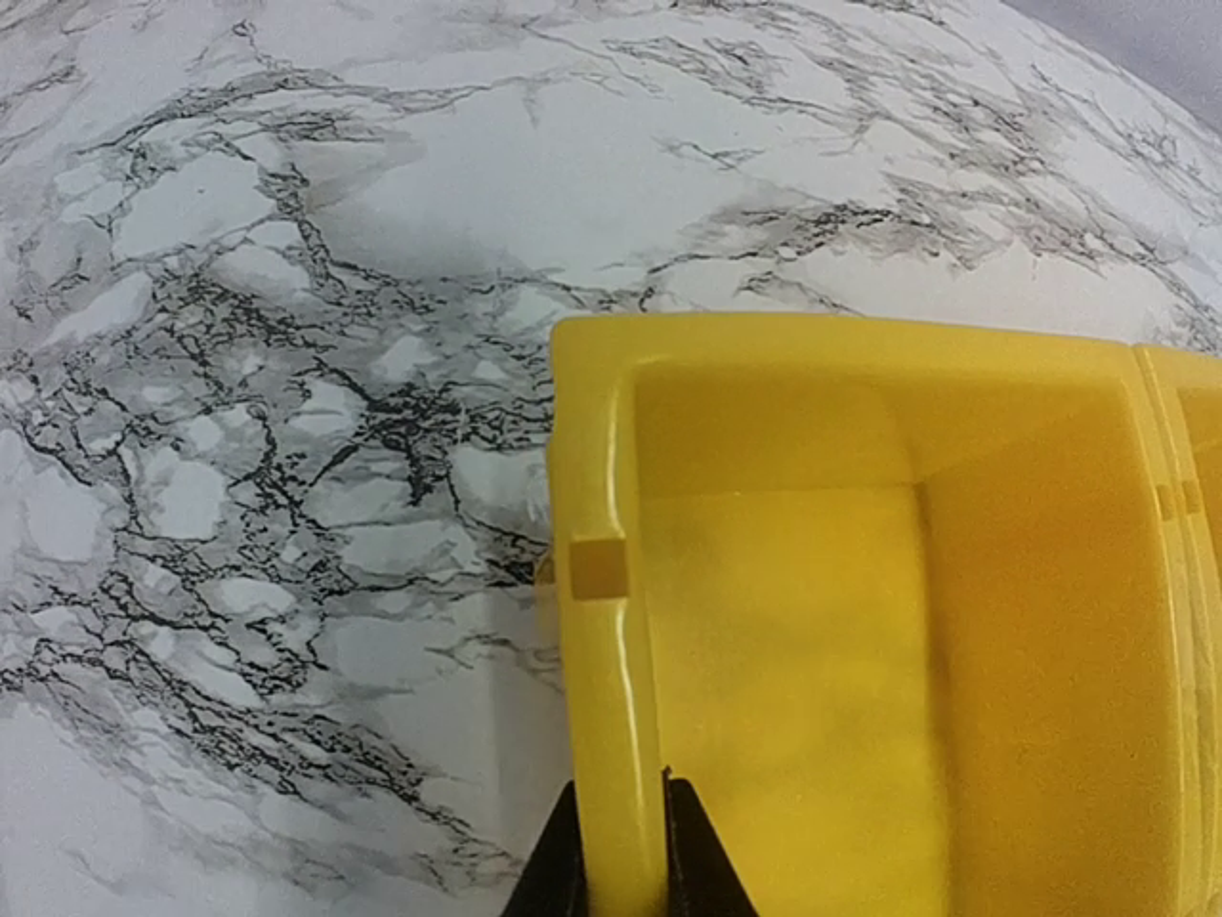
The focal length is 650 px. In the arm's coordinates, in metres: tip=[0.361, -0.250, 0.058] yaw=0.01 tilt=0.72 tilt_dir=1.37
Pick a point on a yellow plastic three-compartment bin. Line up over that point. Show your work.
Yellow plastic three-compartment bin: at (888, 568)
Going straight down, the gripper lands at: (629, 806)
Offset right in the image ≈ 0.079 m
Offset up in the image ≈ 0.043 m
Image right, in the arm's axes = (cos(yaw), sin(yaw)) = (cos(0.01), sin(0.01)) = (1.000, 0.010)
Image up, in the arm's axes = (-sin(yaw), cos(yaw)) = (-0.010, 1.000)
Move = offset right * image right + offset up * image up = 0.079 * (1.000, 0.010) + 0.043 * (-0.010, 1.000) = (0.079, 0.044) m
Target = tip + move = (0.361, -0.250) + (0.079, 0.044) = (0.440, -0.206) m
Distance to move = sqrt(0.079^2 + 0.044^2) = 0.090 m
Lined up before moving (within 0.02 m)? 0.090 >= 0.02, so no
